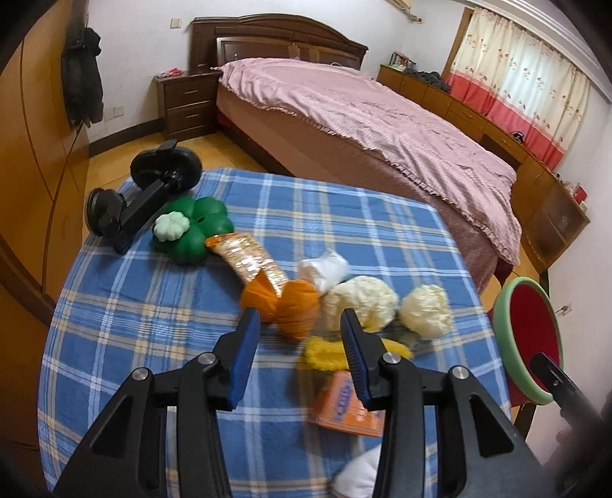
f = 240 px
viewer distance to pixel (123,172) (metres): 1.13
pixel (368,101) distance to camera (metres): 1.26
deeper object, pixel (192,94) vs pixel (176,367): pixel (192,94)
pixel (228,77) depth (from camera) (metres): 1.21
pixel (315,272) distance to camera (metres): 0.20
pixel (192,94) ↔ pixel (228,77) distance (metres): 0.28
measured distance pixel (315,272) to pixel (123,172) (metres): 1.59
